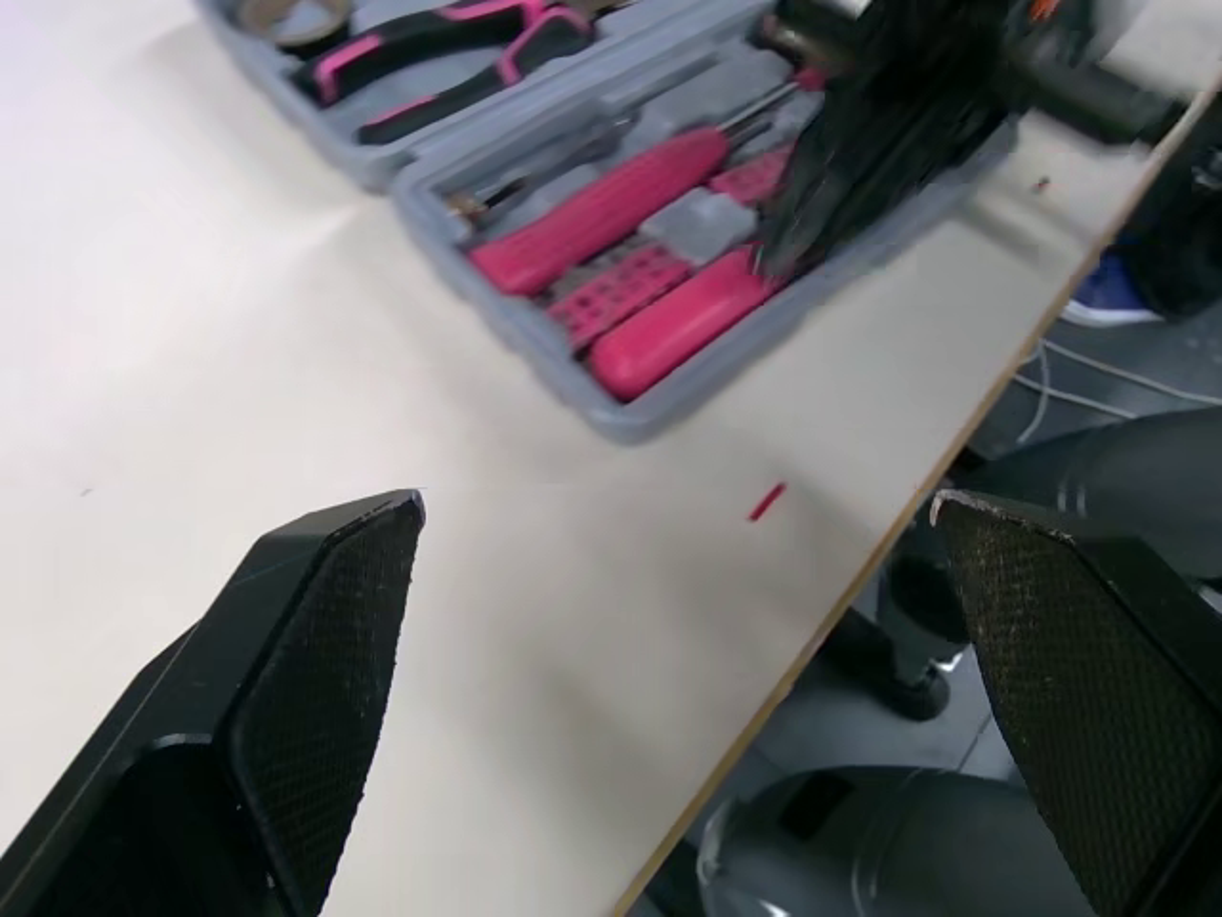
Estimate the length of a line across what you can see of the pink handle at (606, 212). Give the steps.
True span ~ 2.0 cm
Opposite edges: (591, 186), (622, 239)
Span in the image = sqrt((622 - 591)**2 + (239 - 186)**2) = 61 px
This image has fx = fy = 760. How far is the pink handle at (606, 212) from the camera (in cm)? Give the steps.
Distance = focal length * true span / span in the image = 760 * 2.0 / 61 = 24.9 cm
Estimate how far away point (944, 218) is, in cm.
28.2
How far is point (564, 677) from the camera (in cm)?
19.3
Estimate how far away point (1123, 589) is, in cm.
6.9
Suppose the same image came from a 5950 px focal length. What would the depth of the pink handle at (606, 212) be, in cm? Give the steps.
Distance = focal length * true span / span in the image = 5950 * 2.0 / 61 = 195.1 cm
